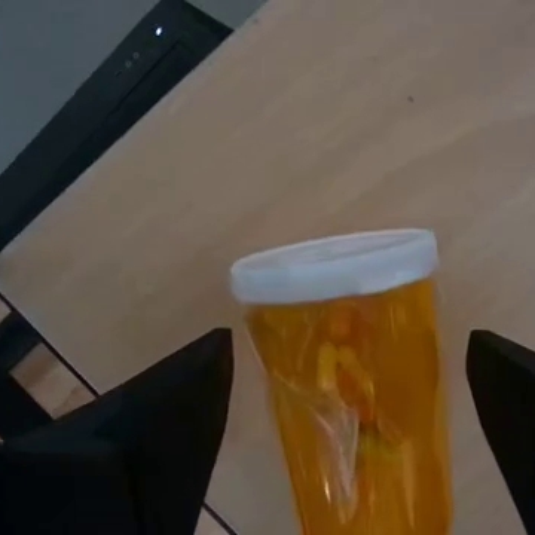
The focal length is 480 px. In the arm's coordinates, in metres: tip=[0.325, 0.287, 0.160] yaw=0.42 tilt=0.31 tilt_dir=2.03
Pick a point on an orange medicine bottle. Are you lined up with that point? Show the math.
Orange medicine bottle: pixel (349, 401)
Where the gripper would land: (359, 355)
Gap right in the picture ≈ -0.003 m
Gap up in the picture ≈ -0.011 m
Picture right, in the arm's axes = (cos(yaw), sin(yaw)) = (cos(0.42), sin(0.42)) = (0.913, 0.408)
Picture up, in the arm's axes = (-sin(yaw), cos(yaw)) = (-0.408, 0.913)
Move = gap right × picture right + gap up × picture up = -0.003 × (0.913, 0.408) + (-0.011) × (-0.408, 0.913) = (0.002, -0.011) m
Goal = tip + move = (0.325, 0.287) + (0.002, -0.011) = (0.327, 0.276) m
Distance to move = √(0.002² + (-0.011)²) = 0.011 m
Lined up (within 0.02 m)? 0.011 < 0.02, so yes
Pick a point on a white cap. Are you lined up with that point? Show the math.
White cap: pixel (335, 268)
Where the gripper would land: (359, 355)
Gap right in the picture ≈ -0.006 m
Gap up in the picture ≈ 0.020 m
Picture right, in the arm's axes = (cos(yaw), sin(yaw)) = (cos(0.42), sin(0.42)) = (0.913, 0.408)
Picture up, in the arm's axes = (-sin(yaw), cos(yaw)) = (-0.408, 0.913)
Move = gap right × picture right + gap up × picture up = -0.006 × (0.913, 0.408) + 0.020 × (-0.408, 0.913) = (-0.014, 0.016) m
Goal = tip + move = (0.325, 0.287) + (-0.014, 0.016) = (0.311, 0.303) m
Distance to move = √((-0.014)² + 0.016²) = 0.021 m
Lined up (within 0.02 m)? 0.021 ≥ 0.02, so no
